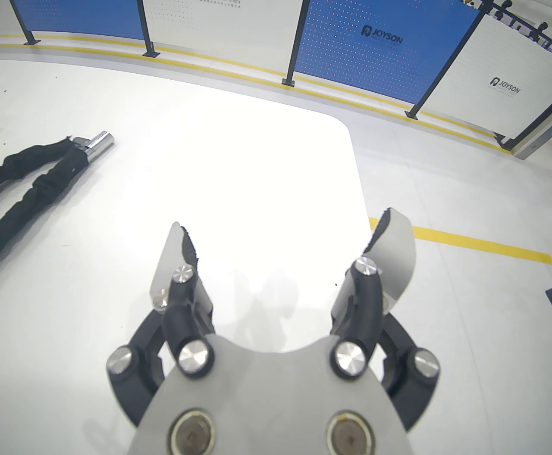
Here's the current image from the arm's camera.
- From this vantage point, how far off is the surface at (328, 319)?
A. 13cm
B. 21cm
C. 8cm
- B
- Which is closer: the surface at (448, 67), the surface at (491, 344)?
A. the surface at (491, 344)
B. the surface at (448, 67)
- A
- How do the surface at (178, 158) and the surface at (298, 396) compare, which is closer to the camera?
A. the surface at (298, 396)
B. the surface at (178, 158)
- A
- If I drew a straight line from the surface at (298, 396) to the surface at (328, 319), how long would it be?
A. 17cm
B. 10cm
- A
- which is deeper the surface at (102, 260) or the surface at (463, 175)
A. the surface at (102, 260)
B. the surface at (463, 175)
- B
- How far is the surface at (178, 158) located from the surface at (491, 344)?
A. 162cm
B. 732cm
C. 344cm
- A
